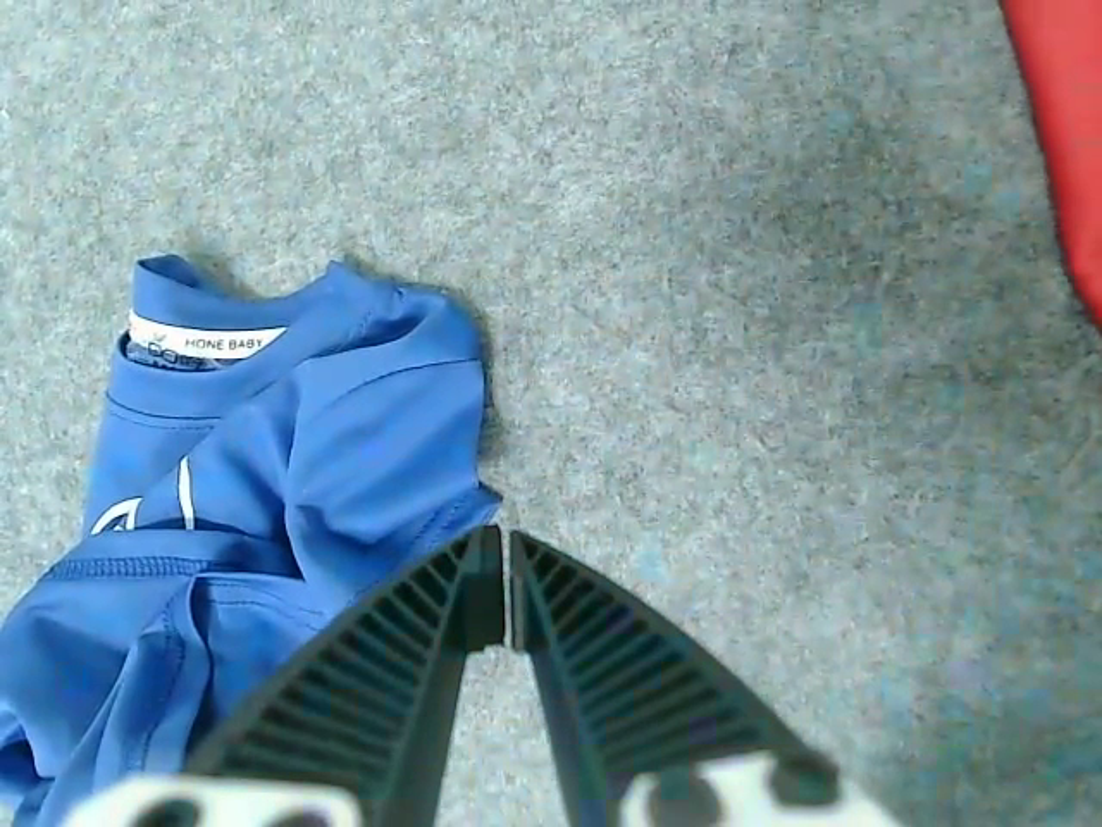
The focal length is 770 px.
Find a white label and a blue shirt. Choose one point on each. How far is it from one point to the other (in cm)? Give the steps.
White label: pixel (197, 343), depth ~ 28.9 cm
Blue shirt: pixel (266, 483), depth ~ 28.3 cm
Offset in the image plane ~ 5.8 cm
Depth offset = 28.9 - 28.3 = 0.6 cm
Total distance = sqrt(offset in the image plane**2 + depth offset**2) = sqrt(5.8**2 + 0.6**2) = 5.8 cm
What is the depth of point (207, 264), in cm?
30.9
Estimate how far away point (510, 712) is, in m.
0.279
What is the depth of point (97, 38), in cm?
32.2
